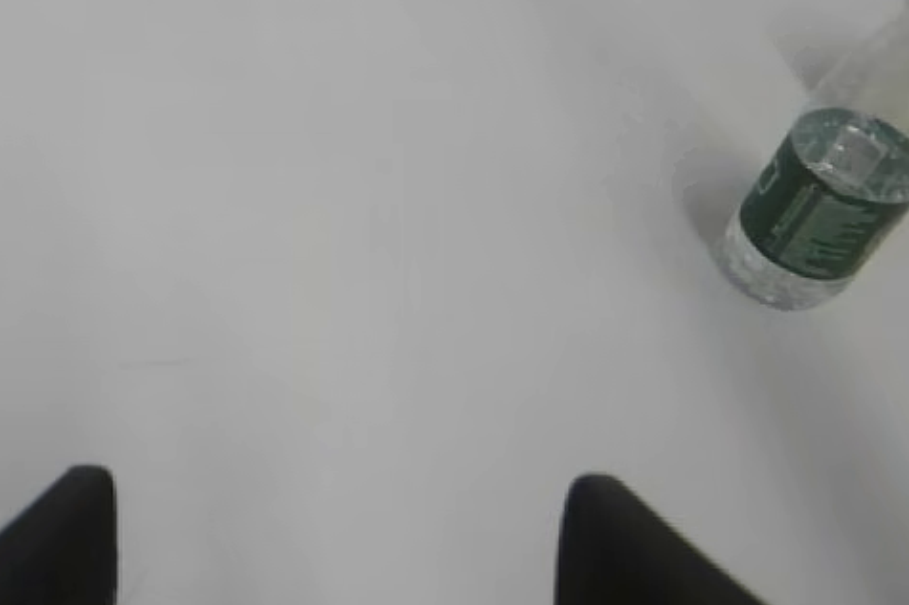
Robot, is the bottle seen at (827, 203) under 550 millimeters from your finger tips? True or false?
True

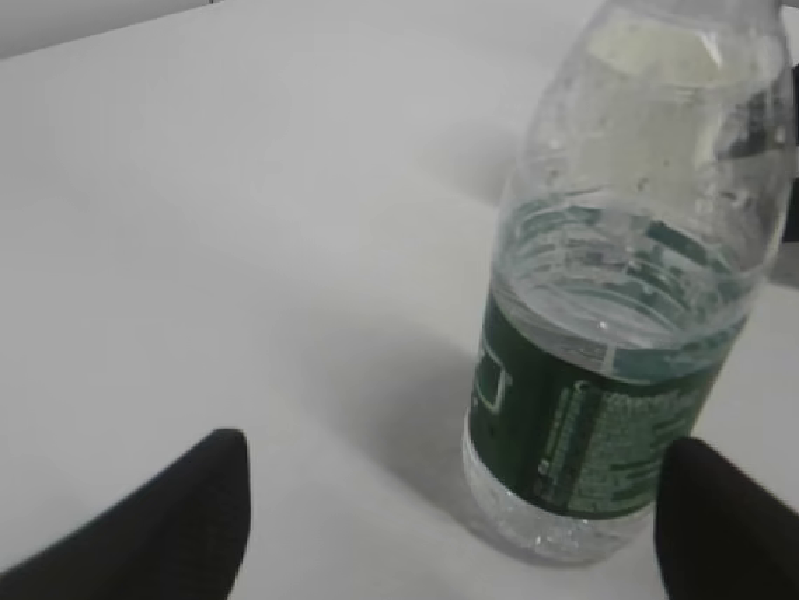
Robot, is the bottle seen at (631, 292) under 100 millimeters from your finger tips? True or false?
True

